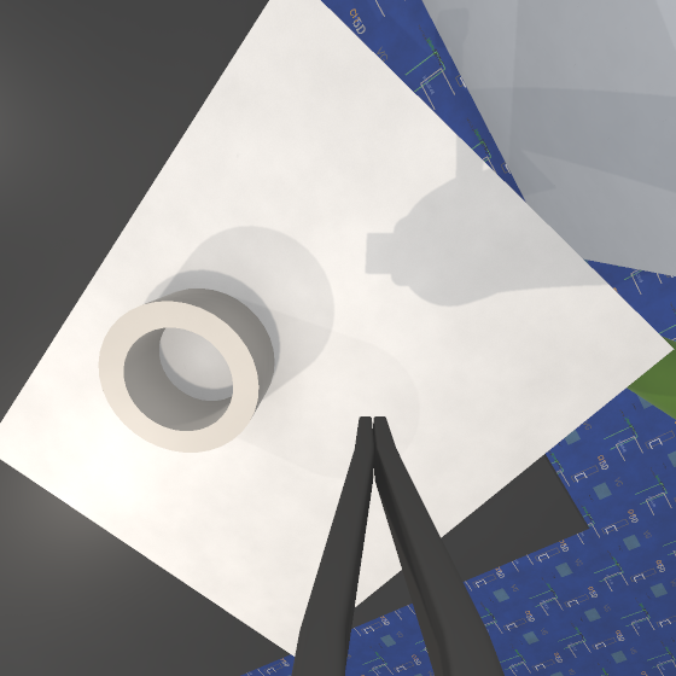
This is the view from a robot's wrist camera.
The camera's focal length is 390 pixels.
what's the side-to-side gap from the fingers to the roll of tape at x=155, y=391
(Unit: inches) left 6.1 inches
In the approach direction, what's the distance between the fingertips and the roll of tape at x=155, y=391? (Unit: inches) 4.9 inches
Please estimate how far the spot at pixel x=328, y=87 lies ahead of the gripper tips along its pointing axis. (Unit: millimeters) 180 millimeters
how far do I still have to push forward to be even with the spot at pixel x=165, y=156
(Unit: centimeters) 18.2 centimeters
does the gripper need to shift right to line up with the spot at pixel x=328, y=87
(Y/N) N
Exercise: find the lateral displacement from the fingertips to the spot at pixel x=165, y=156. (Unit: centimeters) left 13.6 centimeters
